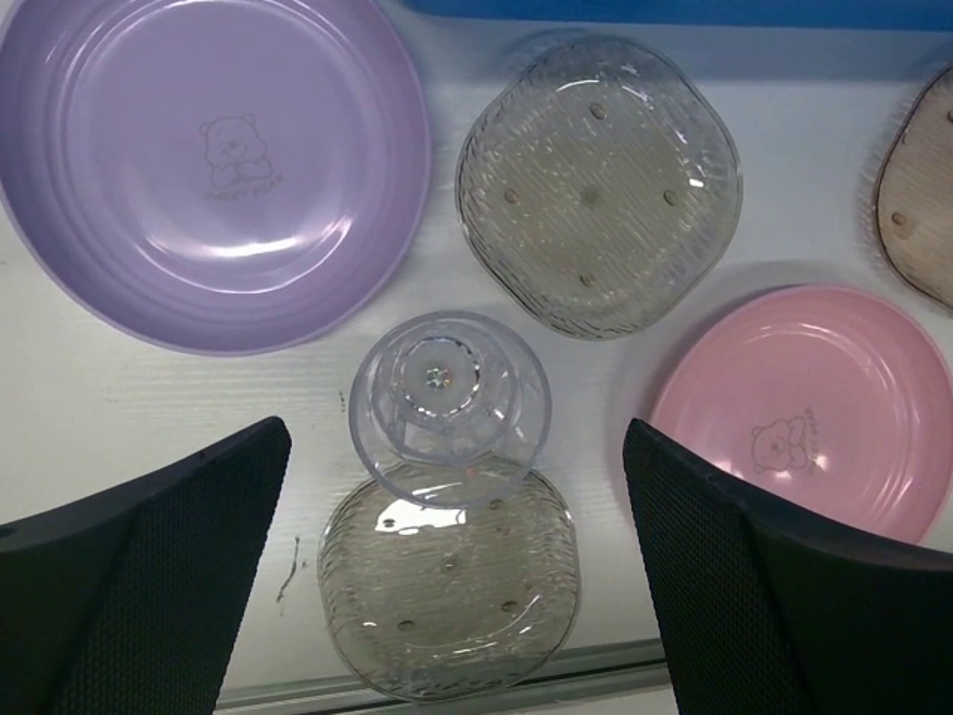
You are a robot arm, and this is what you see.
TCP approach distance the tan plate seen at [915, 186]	0.217 m
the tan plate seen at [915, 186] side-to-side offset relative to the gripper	0.262 m to the right
